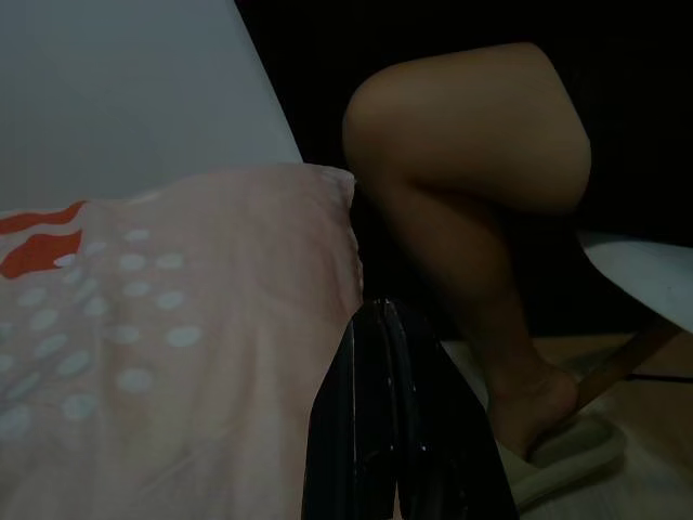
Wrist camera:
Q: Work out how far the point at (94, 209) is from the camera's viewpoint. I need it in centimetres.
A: The camera is 31.6 cm from the point at (94, 209).
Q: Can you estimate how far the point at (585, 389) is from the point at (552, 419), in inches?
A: The distance is about 2.6 in.
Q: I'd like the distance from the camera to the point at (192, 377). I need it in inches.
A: 7.6 in, roughly.
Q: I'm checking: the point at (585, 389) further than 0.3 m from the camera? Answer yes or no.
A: yes
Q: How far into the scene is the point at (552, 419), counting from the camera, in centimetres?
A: Looks like 62.3 cm.
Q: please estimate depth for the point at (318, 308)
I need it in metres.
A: Approximately 0.232 m.
